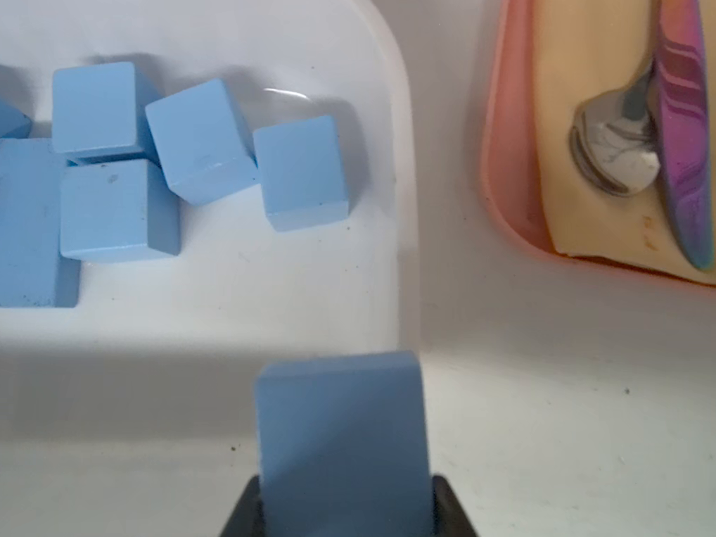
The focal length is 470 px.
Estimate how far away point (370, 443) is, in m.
0.08
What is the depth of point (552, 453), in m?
0.18
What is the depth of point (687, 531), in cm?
17.6
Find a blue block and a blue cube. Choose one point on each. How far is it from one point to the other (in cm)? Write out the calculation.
Blue block: at (339, 408), depth ≈ 8.5 cm
Blue cube: at (198, 127), depth ≈ 16.7 cm
Gap across the image ≈ 8.2 cm
Depth gap = 16.7 - 8.5 = 8.2 cm
Total distance = √(gap across the image² + depth gap²) = √(8.2² + 8.2²) = 11.6 cm
